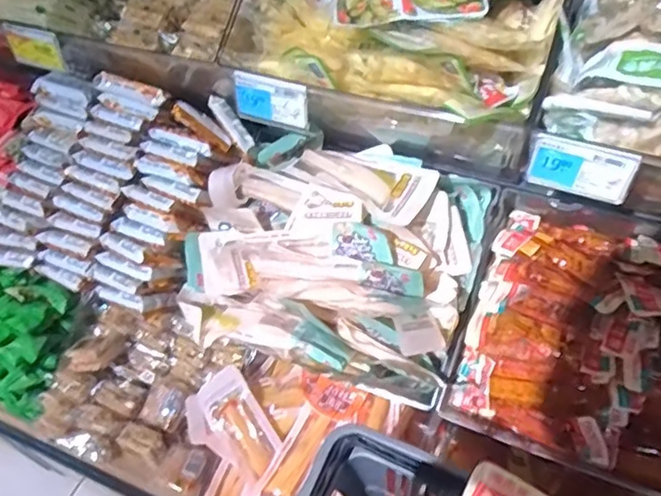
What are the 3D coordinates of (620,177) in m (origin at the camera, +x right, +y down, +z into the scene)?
(0.227, -0.055, 0.450)

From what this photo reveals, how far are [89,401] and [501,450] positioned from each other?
575mm

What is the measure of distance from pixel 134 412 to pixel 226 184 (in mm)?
392

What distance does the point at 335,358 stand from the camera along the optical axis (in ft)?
1.895

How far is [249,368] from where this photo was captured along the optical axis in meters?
0.827

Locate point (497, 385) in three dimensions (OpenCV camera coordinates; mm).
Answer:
(169, 139, 580)

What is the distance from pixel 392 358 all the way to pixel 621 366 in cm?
21.7

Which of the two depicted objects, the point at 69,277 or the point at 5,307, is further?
the point at 5,307

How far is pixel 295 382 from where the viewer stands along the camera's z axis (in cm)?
82.2

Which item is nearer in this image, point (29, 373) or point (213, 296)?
point (213, 296)

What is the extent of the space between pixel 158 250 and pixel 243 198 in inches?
4.52

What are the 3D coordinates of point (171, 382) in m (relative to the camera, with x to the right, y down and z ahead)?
(-0.241, 0.204, 0.868)

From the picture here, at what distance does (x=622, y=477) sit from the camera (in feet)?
1.809

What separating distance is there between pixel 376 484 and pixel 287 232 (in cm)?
30.0

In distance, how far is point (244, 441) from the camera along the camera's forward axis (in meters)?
0.774

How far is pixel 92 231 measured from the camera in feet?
2.254

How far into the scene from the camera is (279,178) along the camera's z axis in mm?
656

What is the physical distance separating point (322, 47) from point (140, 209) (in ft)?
0.939

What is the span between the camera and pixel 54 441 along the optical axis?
825 millimetres

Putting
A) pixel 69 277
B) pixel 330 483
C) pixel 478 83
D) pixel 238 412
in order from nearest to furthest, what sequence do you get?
pixel 478 83 < pixel 330 483 < pixel 69 277 < pixel 238 412

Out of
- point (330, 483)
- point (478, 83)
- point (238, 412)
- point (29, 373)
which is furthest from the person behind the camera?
point (29, 373)

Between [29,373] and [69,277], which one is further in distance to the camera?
[29,373]

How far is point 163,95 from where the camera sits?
660 millimetres
